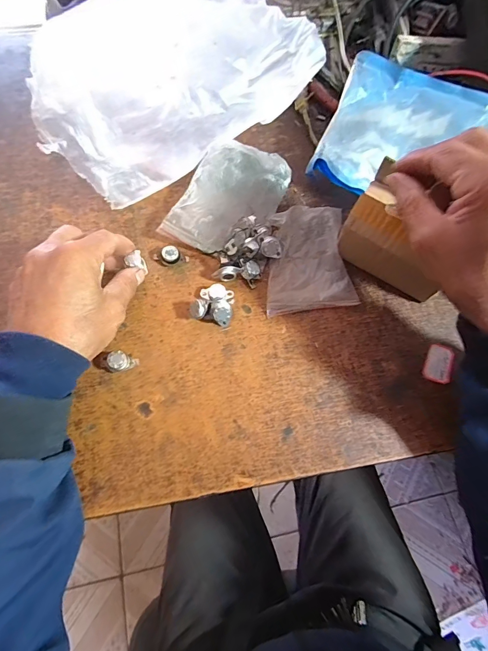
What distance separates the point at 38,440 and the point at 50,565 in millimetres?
95

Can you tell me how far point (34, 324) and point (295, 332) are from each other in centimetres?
21.5

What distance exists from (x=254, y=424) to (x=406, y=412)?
135 millimetres

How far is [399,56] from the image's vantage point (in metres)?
0.468

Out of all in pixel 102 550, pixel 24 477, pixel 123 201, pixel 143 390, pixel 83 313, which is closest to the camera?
pixel 24 477

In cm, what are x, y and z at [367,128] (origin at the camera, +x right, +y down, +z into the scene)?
(13.4, -21.3, 39.2)

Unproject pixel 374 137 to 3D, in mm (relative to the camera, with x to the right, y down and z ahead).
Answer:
(141, -204, 393)

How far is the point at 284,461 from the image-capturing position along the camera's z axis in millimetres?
298

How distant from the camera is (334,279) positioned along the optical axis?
35.7cm

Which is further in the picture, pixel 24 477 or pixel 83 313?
pixel 83 313

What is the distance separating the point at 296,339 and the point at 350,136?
230 millimetres

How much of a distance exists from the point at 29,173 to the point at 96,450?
310 mm

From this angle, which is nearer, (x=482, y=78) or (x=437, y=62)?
(x=482, y=78)

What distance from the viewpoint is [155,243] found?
0.372 meters

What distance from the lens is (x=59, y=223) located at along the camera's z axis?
37.8 cm

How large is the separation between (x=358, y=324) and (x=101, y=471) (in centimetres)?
26.0

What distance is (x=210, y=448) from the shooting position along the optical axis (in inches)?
11.83

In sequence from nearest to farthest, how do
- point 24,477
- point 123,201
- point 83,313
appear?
point 24,477, point 83,313, point 123,201

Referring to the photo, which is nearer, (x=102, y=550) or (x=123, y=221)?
(x=123, y=221)

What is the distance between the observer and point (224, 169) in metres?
0.372

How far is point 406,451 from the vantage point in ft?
0.999

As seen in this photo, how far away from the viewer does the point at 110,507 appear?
283 millimetres

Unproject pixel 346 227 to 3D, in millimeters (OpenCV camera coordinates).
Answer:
(95, -90, 334)
